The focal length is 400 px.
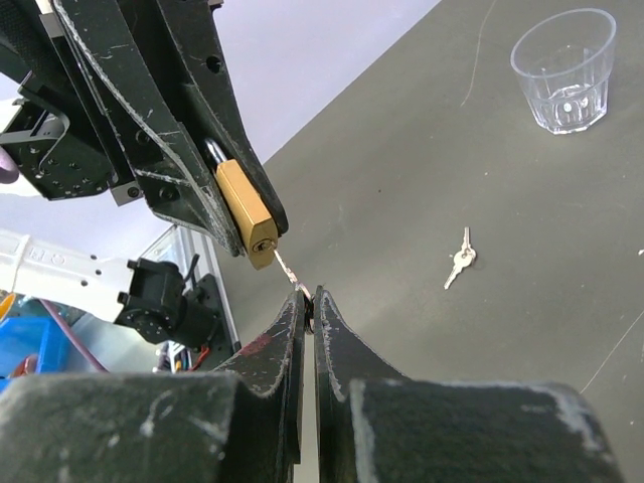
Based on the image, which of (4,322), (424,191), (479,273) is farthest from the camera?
(4,322)

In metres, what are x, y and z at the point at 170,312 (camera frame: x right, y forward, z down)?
(-0.186, 0.483, 0.083)

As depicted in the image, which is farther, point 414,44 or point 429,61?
point 414,44

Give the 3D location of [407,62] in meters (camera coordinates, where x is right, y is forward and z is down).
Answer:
(0.137, 0.631, -0.293)

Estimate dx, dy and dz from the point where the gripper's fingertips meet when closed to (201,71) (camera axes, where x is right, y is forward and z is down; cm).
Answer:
(-4.8, 2.1, -9.5)

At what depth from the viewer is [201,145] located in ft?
0.547

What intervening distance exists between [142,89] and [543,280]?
0.351 meters

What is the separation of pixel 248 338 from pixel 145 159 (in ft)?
1.263

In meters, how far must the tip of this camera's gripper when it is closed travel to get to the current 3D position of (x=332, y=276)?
0.355

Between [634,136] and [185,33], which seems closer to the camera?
[185,33]

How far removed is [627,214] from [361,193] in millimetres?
297

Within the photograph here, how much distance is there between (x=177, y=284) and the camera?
50.9 centimetres

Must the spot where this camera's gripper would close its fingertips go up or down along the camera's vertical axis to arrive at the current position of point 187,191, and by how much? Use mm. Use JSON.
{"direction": "up", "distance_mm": 45}

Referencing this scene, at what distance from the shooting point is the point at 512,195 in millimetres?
413

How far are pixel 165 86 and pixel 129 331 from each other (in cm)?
64.8

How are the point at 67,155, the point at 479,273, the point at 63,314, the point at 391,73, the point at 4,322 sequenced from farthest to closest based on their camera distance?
the point at 63,314
the point at 4,322
the point at 391,73
the point at 479,273
the point at 67,155

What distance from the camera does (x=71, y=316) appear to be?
83.1cm

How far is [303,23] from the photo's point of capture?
0.649 m

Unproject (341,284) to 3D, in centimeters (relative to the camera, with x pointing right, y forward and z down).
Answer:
(2.4, 48.9, 4.9)

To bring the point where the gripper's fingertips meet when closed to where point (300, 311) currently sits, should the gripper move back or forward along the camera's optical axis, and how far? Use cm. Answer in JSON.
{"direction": "back", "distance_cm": 3.0}

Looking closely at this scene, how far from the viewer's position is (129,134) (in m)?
0.183

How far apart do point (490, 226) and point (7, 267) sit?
0.500 m

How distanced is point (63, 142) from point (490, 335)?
1.219 ft

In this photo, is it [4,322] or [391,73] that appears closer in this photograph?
[391,73]

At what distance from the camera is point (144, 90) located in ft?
0.526

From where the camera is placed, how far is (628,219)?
0.339 meters

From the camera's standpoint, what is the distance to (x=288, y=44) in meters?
0.660
